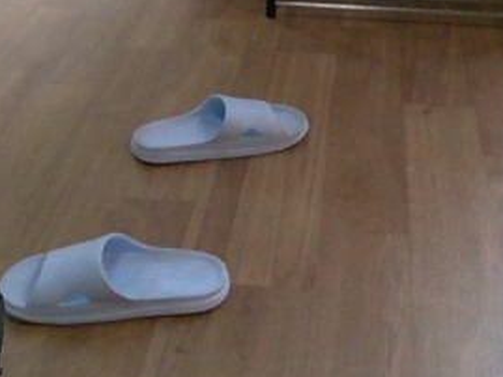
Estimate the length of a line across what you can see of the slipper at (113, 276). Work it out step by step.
Physical size ≈ 8.7 cm
Endpoints: (110, 236), (118, 319)
Size in the image = √((118 − 110)² + (319 − 236)²) = 83 px
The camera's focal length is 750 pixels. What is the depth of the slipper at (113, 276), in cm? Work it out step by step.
Distance from the camera = focal length × physical size / size in the image = 750 × 8.7 / 83 = 78.6 cm
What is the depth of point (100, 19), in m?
1.397
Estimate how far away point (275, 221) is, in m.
0.900
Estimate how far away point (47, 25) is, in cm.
138.1
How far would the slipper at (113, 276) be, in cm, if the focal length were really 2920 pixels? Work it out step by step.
Distance from the camera = focal length × physical size / size in the image = 2920 × 8.7 / 83 = 306.1 cm
